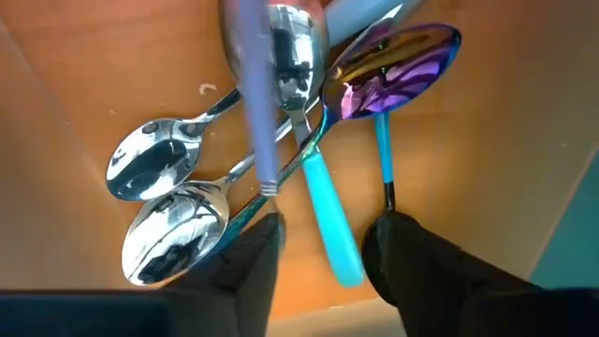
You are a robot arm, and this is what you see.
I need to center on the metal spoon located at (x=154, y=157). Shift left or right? Left.
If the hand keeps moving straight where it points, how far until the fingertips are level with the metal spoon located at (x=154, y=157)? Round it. 0.02 m.
